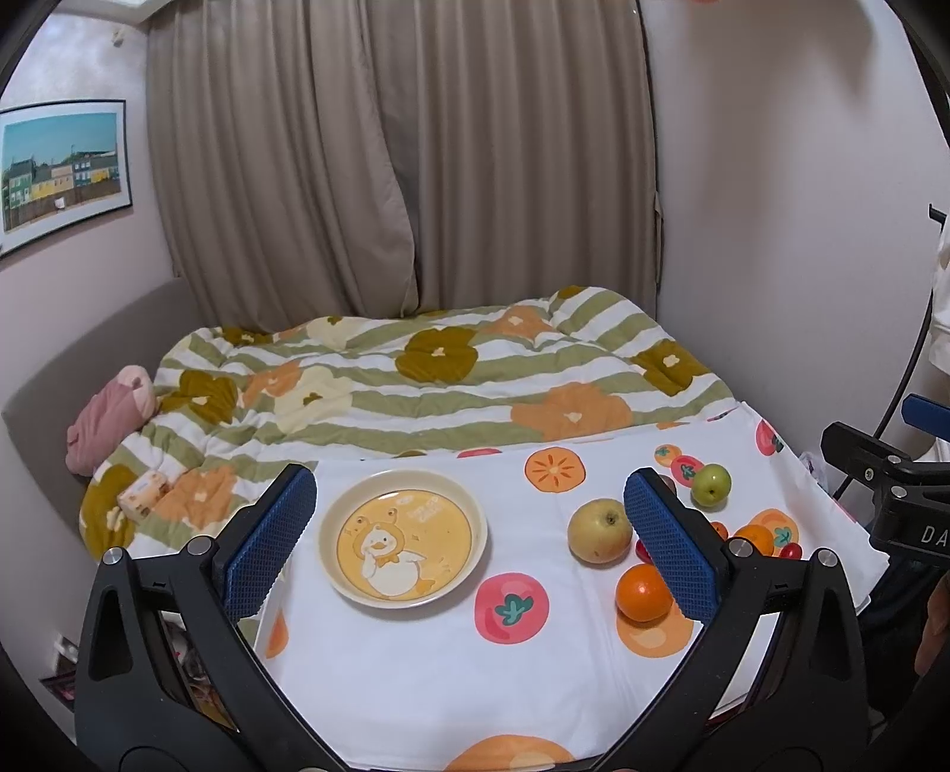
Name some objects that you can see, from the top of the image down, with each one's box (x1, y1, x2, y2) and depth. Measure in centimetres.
beige curtain: [147, 0, 417, 331], 118.4 cm
beige curtain: [366, 0, 660, 315], 114.5 cm
striped floral blanket: [80, 287, 734, 559], 96.0 cm
orange fruit: [654, 444, 682, 468], 46.3 cm
orange fruit: [524, 447, 586, 493], 47.2 cm
green apple: [691, 464, 732, 508], 35.4 cm
green apple: [568, 499, 633, 564], 32.1 cm
orange fruit: [734, 523, 774, 556], 26.9 cm
orange fruit: [615, 564, 673, 624], 25.4 cm
orange fruit: [616, 603, 694, 658], 24.2 cm
orange fruit: [265, 610, 289, 659], 25.8 cm

